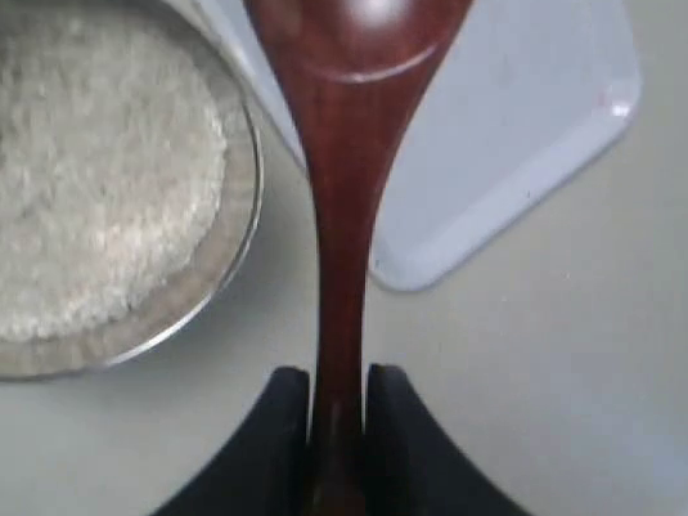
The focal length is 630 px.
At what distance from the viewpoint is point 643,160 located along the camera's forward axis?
0.395 meters

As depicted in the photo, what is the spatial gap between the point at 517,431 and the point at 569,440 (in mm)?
56

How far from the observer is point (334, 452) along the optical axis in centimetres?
10.3

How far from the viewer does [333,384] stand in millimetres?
101

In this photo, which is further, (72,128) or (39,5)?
(72,128)

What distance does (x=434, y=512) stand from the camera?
0.073 metres

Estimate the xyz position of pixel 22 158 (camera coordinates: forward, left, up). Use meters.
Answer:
(0.209, 0.106, 0.033)

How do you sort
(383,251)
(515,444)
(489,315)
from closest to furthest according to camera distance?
1. (383,251)
2. (489,315)
3. (515,444)

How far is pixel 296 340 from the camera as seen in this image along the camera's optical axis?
0.323 metres

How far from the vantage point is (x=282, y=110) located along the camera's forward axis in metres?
0.277

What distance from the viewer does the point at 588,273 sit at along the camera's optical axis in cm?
40.8

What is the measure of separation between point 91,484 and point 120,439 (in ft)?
0.083

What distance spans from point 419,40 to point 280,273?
223 mm

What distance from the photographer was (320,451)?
0.103m

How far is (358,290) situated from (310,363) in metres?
0.240

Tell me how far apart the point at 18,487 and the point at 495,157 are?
0.278 metres

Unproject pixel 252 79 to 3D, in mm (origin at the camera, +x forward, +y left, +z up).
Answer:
(266, 39, 75)

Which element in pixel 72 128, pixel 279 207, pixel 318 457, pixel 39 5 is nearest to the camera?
pixel 318 457

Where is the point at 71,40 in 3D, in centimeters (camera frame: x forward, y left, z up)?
(19.9, 8.6, 6.8)

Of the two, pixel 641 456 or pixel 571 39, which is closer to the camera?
pixel 571 39

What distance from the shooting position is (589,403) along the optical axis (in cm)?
45.7

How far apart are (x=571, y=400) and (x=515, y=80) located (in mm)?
236
